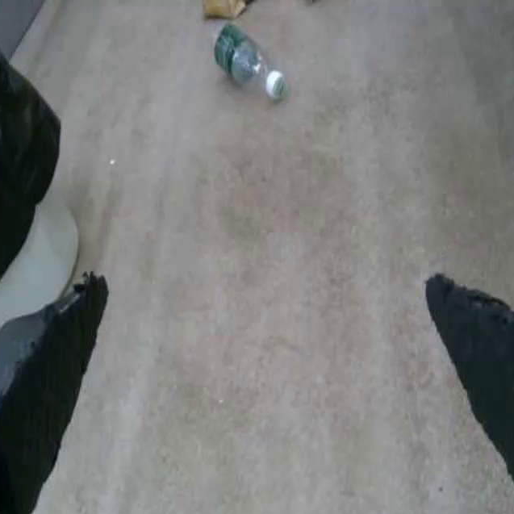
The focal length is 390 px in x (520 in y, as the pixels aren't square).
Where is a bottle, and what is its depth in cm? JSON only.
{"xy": [246, 61], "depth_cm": 69.1}
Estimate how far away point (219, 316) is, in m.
0.527
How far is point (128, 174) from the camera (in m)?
0.726
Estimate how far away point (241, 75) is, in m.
0.707
